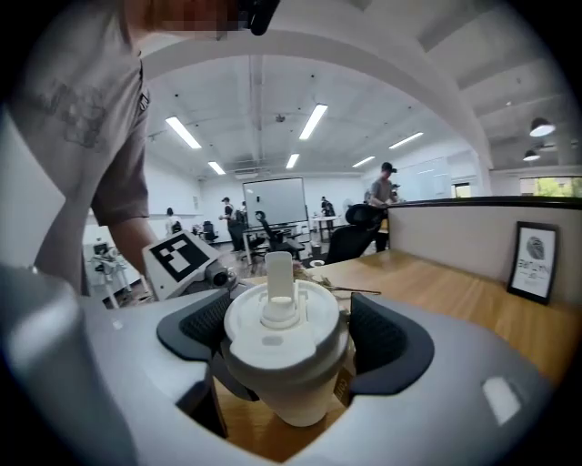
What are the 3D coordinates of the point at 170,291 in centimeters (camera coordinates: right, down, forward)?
(-11.3, 5.9, 9.8)

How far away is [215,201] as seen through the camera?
553.2cm

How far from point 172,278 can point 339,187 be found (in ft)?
21.326

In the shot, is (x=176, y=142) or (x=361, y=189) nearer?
(x=176, y=142)

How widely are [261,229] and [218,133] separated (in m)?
3.046

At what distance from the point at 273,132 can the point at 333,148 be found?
2.726 m

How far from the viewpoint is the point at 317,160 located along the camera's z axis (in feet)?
18.767

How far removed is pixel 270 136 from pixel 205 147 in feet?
7.012

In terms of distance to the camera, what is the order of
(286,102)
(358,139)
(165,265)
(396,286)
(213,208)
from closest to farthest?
(165,265)
(396,286)
(286,102)
(358,139)
(213,208)

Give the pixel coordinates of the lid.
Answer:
[284,333]

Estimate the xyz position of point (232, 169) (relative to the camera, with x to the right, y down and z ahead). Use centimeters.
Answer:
(-247.6, -253.0, 531.9)

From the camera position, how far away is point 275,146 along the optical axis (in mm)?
4615

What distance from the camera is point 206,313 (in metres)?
0.062

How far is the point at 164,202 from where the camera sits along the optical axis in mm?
3262

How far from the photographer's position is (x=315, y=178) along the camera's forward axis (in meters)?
5.790

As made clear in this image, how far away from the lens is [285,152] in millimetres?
5111

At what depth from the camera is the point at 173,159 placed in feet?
11.256

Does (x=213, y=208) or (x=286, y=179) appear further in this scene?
(x=213, y=208)
